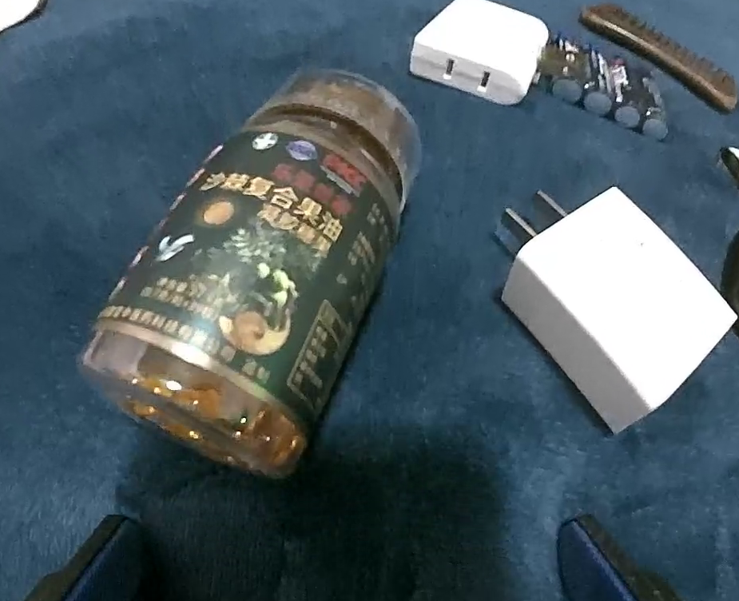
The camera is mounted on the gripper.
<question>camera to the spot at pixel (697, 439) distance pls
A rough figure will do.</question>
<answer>10 cm.</answer>
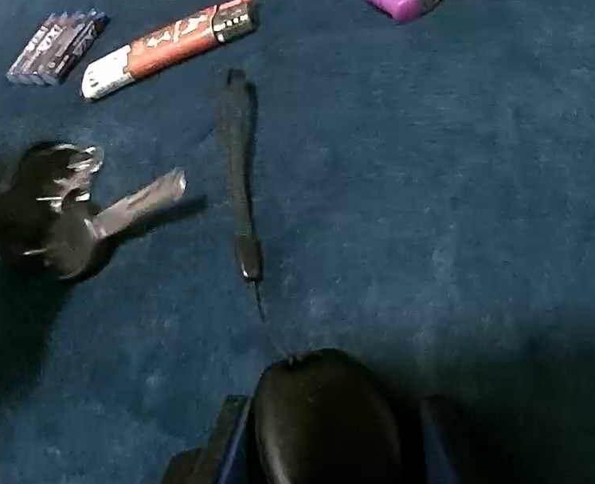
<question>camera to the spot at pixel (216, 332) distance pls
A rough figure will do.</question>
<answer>13 cm.</answer>
